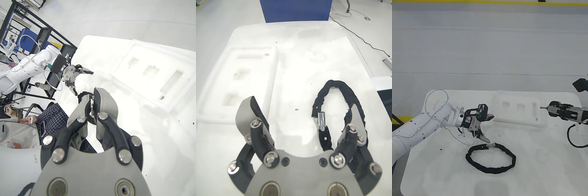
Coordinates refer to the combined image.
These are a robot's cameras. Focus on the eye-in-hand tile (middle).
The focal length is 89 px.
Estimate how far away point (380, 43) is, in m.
1.443
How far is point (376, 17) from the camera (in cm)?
185.9
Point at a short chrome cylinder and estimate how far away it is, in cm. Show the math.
Pixel: (321, 118)
Edges: (320, 111), (322, 131)
Apparent size = √((322 − 320)² + (131 − 111)²) = 20 px
Real size ≈ 5.0 cm
Distance from the camera = focal length × real size ÷ apparent size = 89 × 5.0 ÷ 20 = 22.2 cm
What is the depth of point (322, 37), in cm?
43.4
